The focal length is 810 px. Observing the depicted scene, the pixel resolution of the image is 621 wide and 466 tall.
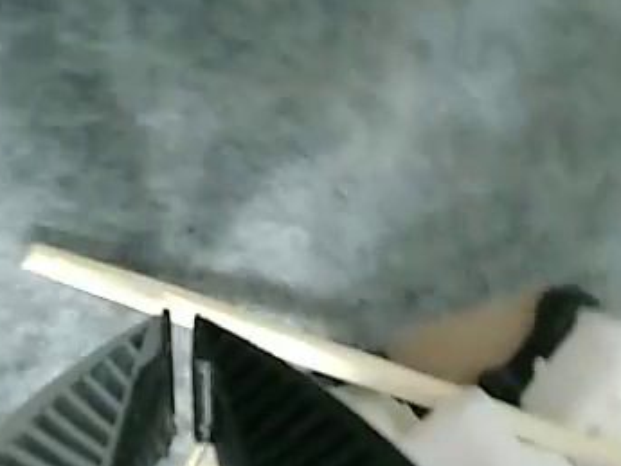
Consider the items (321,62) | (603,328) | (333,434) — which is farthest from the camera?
(603,328)

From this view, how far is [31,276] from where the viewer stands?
5.05 inches

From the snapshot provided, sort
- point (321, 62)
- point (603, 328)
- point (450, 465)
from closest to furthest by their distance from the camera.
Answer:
point (321, 62), point (450, 465), point (603, 328)

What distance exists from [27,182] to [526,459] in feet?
0.315

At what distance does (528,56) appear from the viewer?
0.432ft

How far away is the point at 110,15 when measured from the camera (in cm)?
10.7

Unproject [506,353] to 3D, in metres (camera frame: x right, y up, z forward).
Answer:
(0.042, -0.026, 0.177)

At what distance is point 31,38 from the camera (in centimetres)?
10.6

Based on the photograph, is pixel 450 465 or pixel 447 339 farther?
pixel 447 339

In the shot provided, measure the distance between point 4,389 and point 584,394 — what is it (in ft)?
0.375

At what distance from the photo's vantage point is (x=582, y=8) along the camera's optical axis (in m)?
0.129

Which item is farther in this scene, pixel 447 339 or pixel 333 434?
pixel 447 339

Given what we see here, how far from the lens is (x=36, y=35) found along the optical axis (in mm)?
106

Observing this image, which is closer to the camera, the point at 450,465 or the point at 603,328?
the point at 450,465

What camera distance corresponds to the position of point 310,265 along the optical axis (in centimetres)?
14.5

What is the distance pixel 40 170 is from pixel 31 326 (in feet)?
0.101

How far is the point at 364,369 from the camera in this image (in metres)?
0.152

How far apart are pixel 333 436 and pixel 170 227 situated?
0.156 ft

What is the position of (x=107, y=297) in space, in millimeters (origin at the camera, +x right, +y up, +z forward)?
(-34, -11, 135)

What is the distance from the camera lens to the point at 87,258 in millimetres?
130

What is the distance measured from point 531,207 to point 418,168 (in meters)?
0.027

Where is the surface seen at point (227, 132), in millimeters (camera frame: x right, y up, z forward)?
(-13, 15, 124)

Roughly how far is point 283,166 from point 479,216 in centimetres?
4.1
